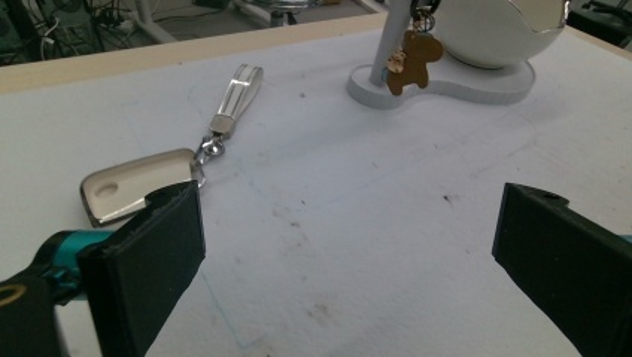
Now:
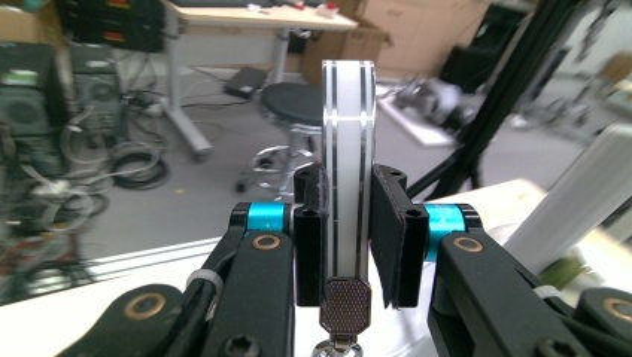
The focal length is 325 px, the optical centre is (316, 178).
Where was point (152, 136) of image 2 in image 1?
[128, 48]
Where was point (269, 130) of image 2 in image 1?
[248, 31]
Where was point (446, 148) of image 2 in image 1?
hidden
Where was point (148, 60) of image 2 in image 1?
out of view
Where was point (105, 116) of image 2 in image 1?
[75, 30]
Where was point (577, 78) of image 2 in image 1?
out of view
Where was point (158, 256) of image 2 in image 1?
hidden
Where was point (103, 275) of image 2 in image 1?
hidden
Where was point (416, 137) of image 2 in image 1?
hidden
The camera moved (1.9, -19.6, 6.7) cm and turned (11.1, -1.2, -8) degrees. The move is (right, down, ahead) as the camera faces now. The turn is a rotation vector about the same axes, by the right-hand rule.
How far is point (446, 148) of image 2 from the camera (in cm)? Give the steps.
Same point in image 1: hidden, so can't triangulate
Depth ~ 205.4 cm
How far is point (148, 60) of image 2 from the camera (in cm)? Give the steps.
Same point in image 1: out of view, so can't triangulate
Depth ~ 210.0 cm
